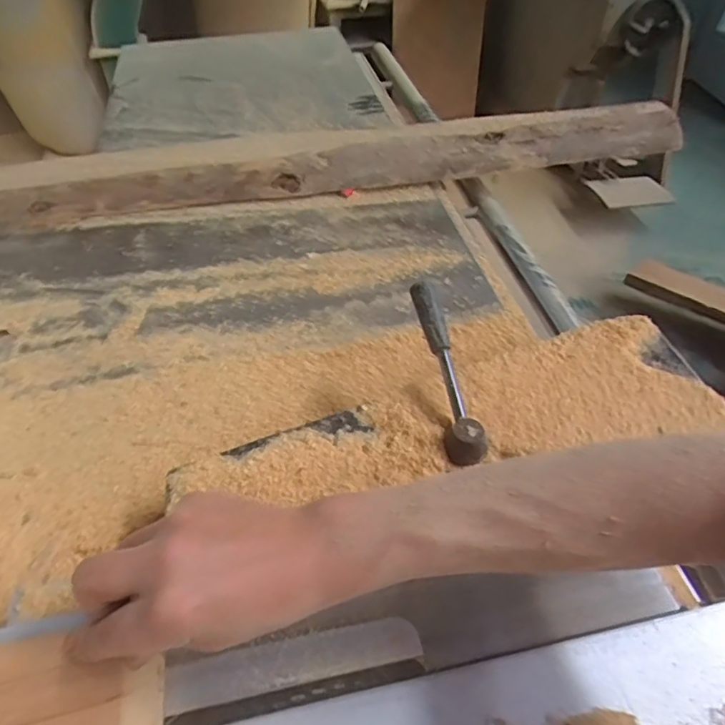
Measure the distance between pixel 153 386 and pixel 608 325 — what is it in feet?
1.49

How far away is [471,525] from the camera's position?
30.1 centimetres

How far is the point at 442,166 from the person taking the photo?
33.07 inches

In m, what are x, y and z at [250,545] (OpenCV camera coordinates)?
(-0.061, 0.100, 0.299)

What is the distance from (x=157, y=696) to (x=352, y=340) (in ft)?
1.20

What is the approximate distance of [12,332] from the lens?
2.021 ft

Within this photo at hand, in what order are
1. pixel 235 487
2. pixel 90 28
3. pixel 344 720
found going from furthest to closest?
1. pixel 90 28
2. pixel 235 487
3. pixel 344 720

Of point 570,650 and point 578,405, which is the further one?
point 578,405

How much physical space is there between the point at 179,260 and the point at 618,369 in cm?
53.8

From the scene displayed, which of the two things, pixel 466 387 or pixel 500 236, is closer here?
pixel 466 387

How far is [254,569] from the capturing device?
29.3 cm

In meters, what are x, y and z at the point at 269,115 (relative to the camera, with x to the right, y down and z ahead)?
(-0.175, -0.466, 1.035)

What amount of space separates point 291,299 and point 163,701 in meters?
0.42

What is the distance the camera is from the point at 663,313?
5.806ft

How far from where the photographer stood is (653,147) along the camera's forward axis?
34.08 inches

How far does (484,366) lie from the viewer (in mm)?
496

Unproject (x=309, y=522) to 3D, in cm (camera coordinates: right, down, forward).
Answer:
(-3.0, 9.2, 31.7)

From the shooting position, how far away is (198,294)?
26.02 inches

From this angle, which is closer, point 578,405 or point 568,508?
point 568,508

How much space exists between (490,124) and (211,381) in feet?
1.97

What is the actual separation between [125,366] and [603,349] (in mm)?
480

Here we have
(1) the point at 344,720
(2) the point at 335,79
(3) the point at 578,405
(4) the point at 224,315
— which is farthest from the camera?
(2) the point at 335,79

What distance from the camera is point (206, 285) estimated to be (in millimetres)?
673
